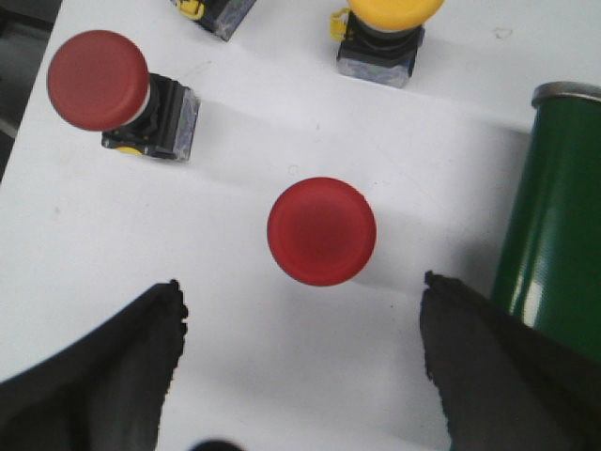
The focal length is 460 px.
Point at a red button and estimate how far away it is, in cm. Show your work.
Position in the image: (322, 223)
Edges: (268, 231), (376, 231)
Apparent size = 376 - 268 = 108 px
Real size ≈ 3.8 cm
Distance from the camera = focal length * real size / apparent size = 460 * 3.8 / 108 = 16.2 cm
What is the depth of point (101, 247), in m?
0.243
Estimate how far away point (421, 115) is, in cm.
23.7
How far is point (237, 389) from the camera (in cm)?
23.2
